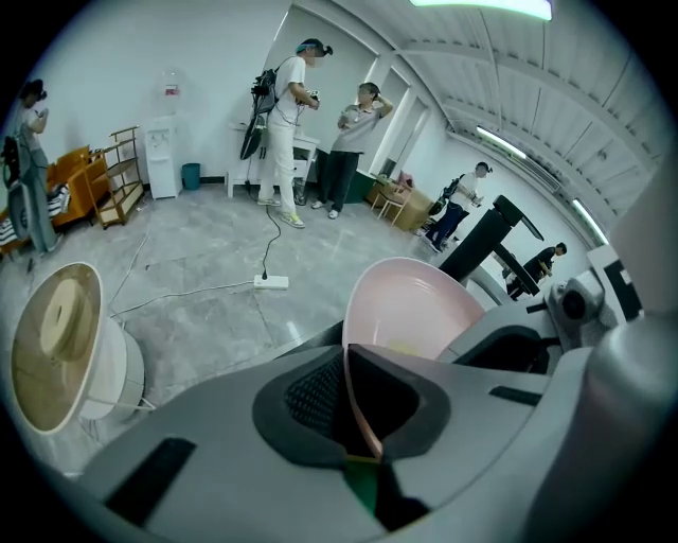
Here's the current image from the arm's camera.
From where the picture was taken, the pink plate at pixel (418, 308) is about 0.16m away.
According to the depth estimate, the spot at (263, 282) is 0.95m from the camera.
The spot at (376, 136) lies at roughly 2.53m from the camera.
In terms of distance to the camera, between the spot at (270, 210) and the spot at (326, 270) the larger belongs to the spot at (270, 210).
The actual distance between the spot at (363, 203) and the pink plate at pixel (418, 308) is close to 2.99m.
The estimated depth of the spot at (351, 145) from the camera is 1.44m.
